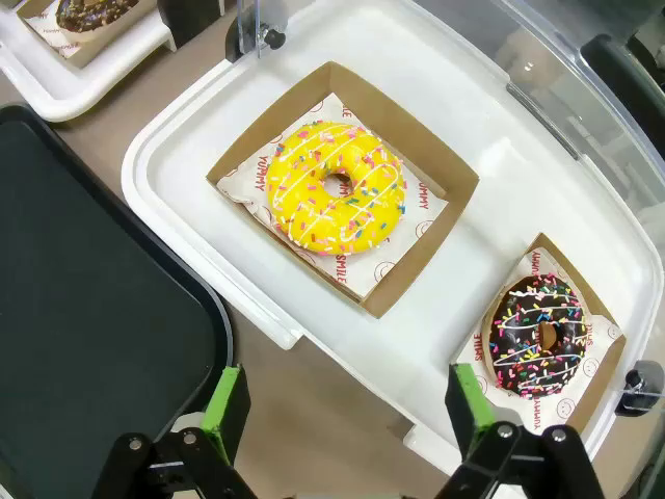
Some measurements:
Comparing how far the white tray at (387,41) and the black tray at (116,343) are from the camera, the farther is the white tray.
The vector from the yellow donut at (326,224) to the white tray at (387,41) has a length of 0.20 m.
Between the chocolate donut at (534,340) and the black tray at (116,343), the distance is 0.29 m.
